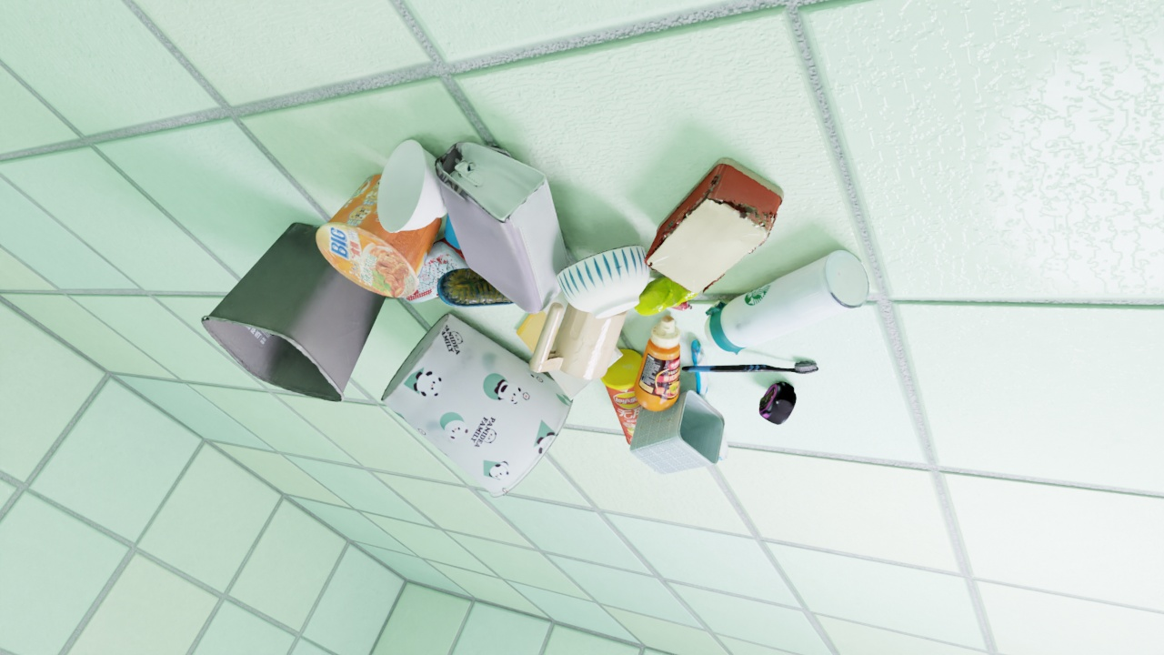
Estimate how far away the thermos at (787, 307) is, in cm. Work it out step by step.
Edges: (706, 332), (865, 272)
Actual size across the view ≈ 20.4 cm
Size in pixels = √((865 - 706)² + (332 - 272)²) = 170 px
Focal length ≈ 830 px
Distance from the camera = focal length · actual size / size in pixels = 830 · 20.4 / 170 = 99.6 cm
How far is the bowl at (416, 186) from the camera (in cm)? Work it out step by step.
Edges: (410, 139), (410, 231)
Actual size across the view ≈ 11.6 cm
Size in pixels = 231 - 139 = 92 px
Distance from the camera = focal length · actual size / size in pixels = 830 · 11.6 / 92 = 104.7 cm
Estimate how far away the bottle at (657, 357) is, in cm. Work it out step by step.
Edges: (665, 314), (662, 411)
Actual size across the view ≈ 13.8 cm
Size in pixels = √((665 - 662)² + (411 - 314)²) = 97 px
Distance from the camera = focal length · actual size / size in pixels = 830 · 13.8 / 97 = 118.1 cm
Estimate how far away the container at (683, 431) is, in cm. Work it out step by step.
Edges: (630, 441), (724, 441)
Actual size across the view ≈ 14.0 cm
Size in pixels = 724 - 630 = 94 px
Distance from the camera = focal length · actual size / size in pixels = 830 · 14.0 / 94 = 123.6 cm
